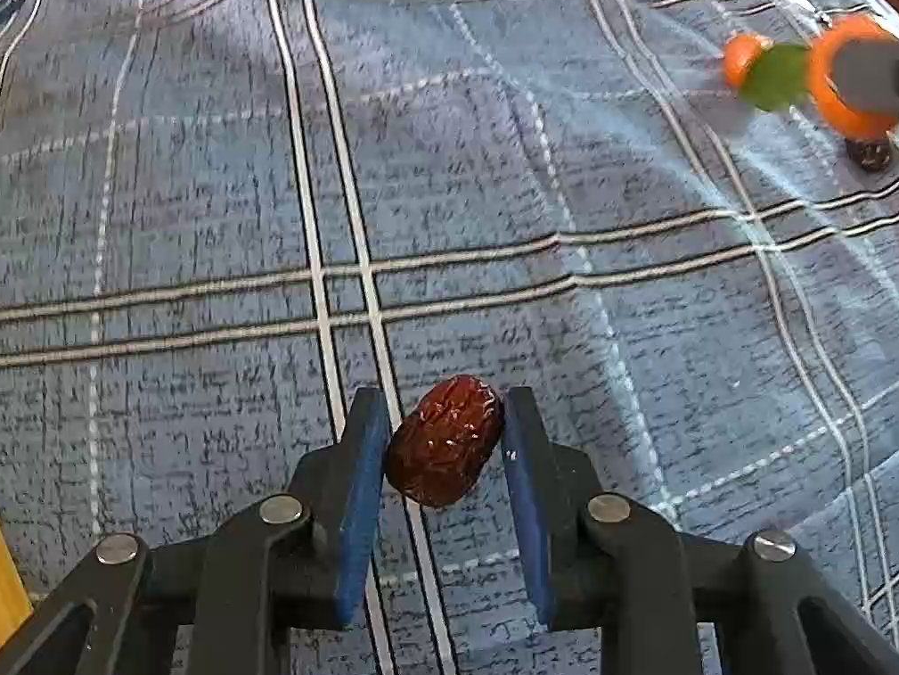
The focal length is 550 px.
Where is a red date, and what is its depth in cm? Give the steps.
Position in the image: (439, 450)
Edges: (403, 495), (491, 389)
Size in pixels = √((491 - 403)² + (495 - 389)²) = 138 px
Real size ≈ 3.0 cm
Distance = focal length · real size / size in pixels = 550 · 3.0 / 138 = 12.0 cm
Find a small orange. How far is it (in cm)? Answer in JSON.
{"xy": [855, 125], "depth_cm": 11.5}
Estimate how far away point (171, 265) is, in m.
0.15
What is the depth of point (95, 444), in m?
0.12
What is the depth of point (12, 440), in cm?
11.7
